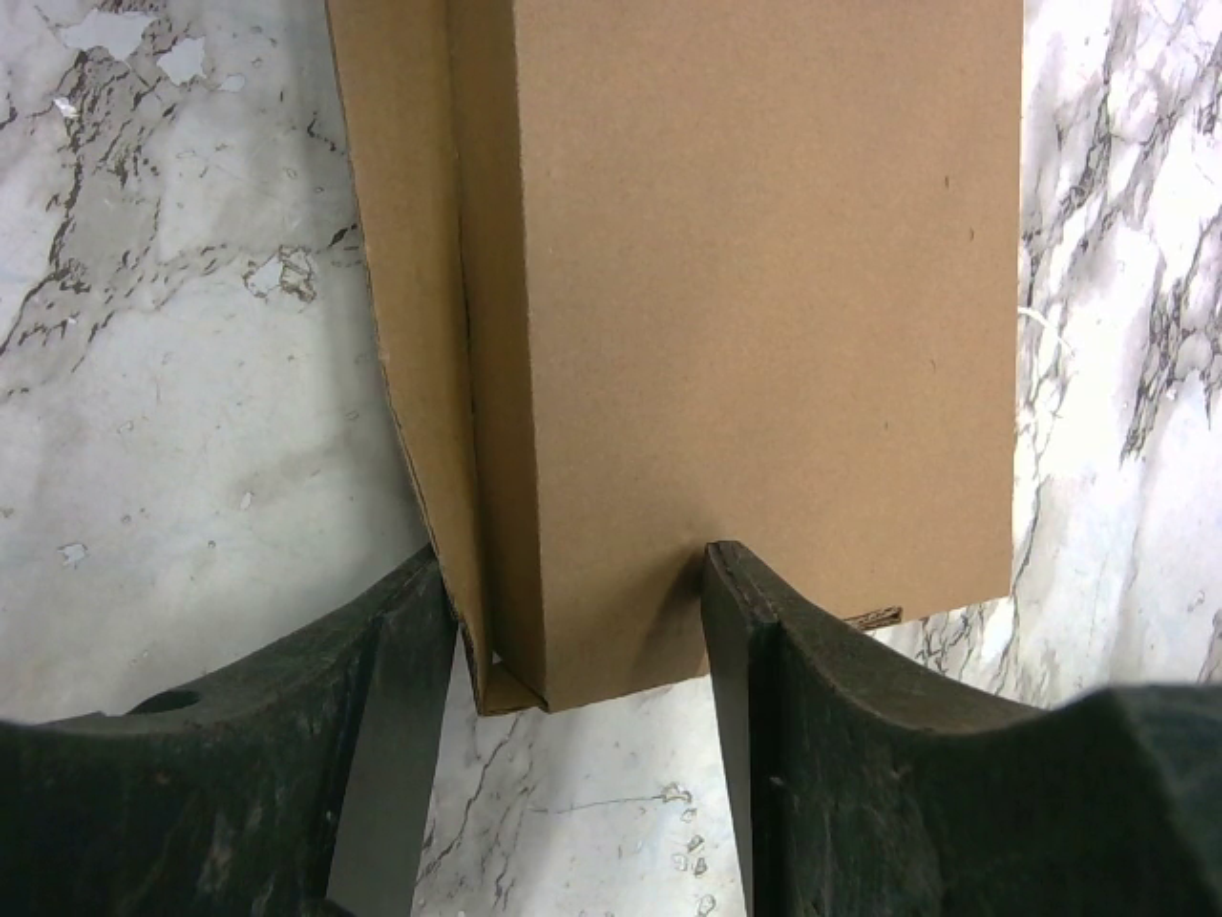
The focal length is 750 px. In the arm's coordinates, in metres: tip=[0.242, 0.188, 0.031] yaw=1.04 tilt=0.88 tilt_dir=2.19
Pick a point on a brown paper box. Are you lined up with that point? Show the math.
Brown paper box: pixel (732, 262)
Where the gripper would land if it went straight down: (580, 554)
Gap right in the image ≈ 0.027 m
Gap up in the image ≈ 0.057 m
Image right, in the arm's axes = (cos(yaw), sin(yaw)) = (cos(1.04), sin(1.04)) = (0.506, 0.862)
Image up, in the arm's axes = (-sin(yaw), cos(yaw)) = (-0.862, 0.506)
Move = gap right × image right + gap up × image up = 0.027 × (0.506, 0.862) + 0.057 × (-0.862, 0.506) = (-0.035, 0.052) m
Target = tip + move = (0.242, 0.188) + (-0.035, 0.052) = (0.207, 0.240) m
Distance to move = √((-0.035)² + 0.052²) = 0.063 m
Lined up (within 0.02 m)? 0.063 ≥ 0.02, so no
